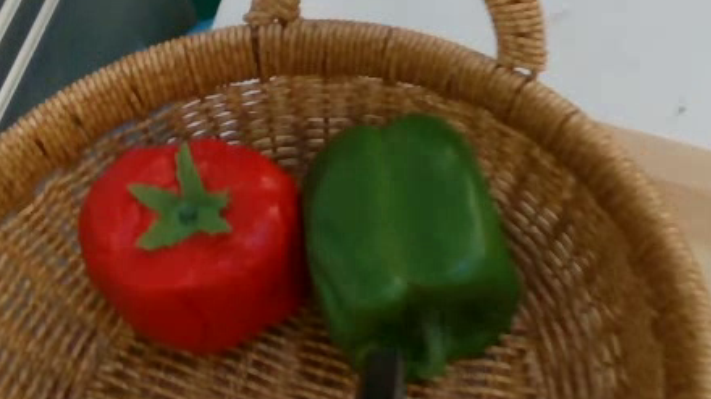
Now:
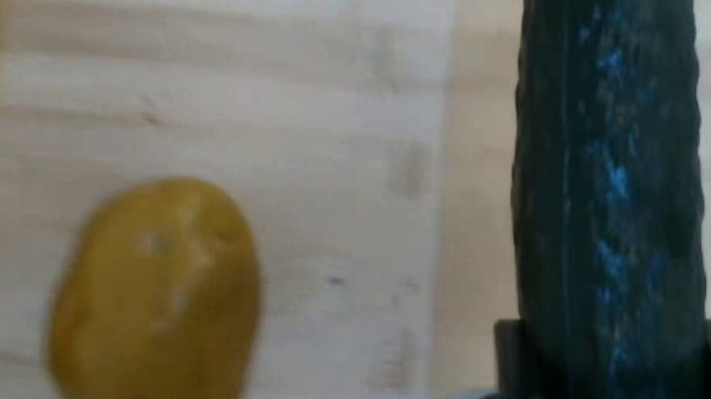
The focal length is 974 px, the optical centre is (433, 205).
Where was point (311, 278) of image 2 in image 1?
out of view
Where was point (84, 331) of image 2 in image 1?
out of view
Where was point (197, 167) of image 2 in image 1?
out of view
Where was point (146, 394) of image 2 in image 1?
out of view
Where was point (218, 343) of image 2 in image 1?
out of view
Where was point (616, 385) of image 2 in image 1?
out of view
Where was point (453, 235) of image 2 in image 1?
out of view
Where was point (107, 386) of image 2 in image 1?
out of view
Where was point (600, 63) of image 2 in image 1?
out of view
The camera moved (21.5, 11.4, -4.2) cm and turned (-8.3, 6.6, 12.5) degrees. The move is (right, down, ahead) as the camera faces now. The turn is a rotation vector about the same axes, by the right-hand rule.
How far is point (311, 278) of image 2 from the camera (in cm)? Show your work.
Match in image 1: out of view, so can't triangulate
Depth by eye ≈ 35.0 cm
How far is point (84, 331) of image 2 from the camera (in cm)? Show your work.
Match in image 1: out of view, so can't triangulate
Depth by eye ≈ 29.5 cm
